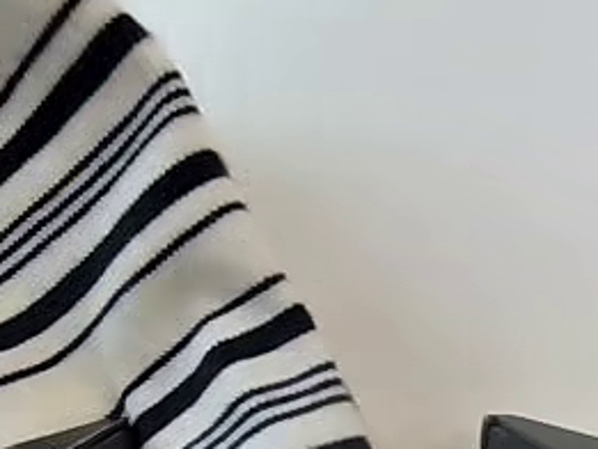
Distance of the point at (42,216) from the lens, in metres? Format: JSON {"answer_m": 0.114}
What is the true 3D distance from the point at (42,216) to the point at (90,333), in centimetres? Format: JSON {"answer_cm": 2.2}
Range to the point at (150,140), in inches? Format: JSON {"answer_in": 4.4}
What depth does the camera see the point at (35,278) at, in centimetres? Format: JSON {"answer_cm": 10.9}
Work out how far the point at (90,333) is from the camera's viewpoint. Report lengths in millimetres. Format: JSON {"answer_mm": 103}
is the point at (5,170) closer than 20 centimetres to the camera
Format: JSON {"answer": true}
